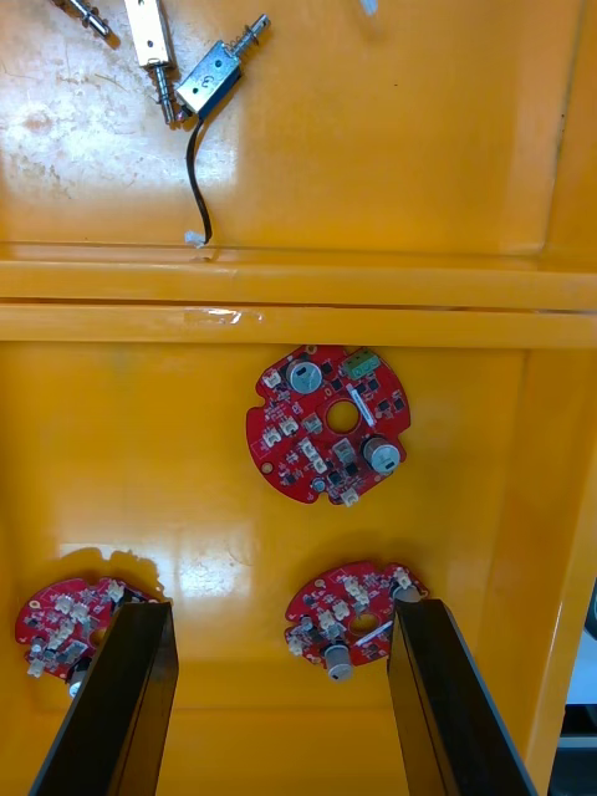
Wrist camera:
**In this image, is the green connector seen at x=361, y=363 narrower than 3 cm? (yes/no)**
yes

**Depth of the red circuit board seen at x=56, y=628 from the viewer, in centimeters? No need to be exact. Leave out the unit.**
30

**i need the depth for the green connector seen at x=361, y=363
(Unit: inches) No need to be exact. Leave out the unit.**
10

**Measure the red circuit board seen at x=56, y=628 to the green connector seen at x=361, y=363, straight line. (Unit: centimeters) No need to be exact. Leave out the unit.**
24

